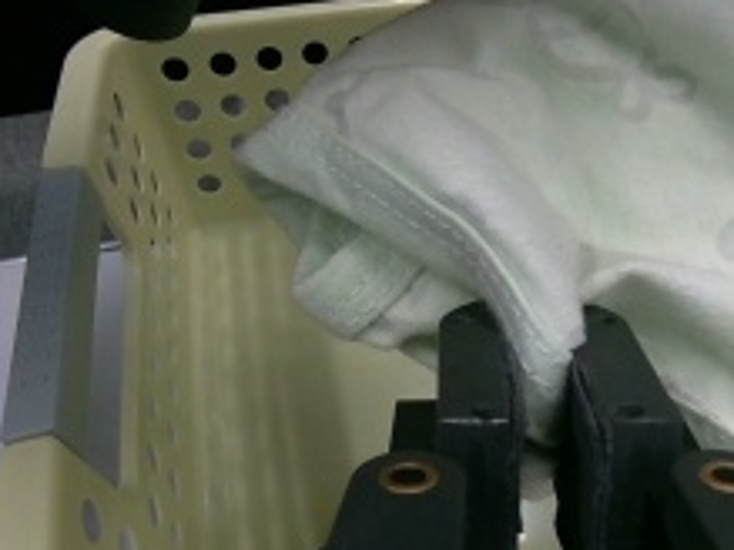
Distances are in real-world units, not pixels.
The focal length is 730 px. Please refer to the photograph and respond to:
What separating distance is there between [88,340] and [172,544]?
0.062 m

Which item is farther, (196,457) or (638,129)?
(196,457)

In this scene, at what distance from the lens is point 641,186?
0.311 feet

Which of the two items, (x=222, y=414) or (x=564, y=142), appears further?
(x=222, y=414)

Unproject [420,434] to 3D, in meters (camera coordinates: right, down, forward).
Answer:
(0.006, 0.018, 0.083)

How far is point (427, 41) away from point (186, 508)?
0.156 metres

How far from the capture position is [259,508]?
21.6 centimetres

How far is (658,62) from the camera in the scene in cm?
9.6

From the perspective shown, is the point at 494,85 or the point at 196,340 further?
the point at 196,340

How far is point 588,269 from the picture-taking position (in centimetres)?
9.5

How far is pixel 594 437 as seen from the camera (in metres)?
0.072

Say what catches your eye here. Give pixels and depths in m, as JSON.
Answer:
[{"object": "basket", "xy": [192, 367], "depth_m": 0.250}]

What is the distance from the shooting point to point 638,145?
96 mm

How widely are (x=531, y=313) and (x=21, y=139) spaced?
1.524 m

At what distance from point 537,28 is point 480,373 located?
5.2cm

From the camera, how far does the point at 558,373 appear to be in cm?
8.6

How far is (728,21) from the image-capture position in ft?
0.292

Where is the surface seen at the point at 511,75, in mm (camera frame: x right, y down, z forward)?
(20, -28, 102)
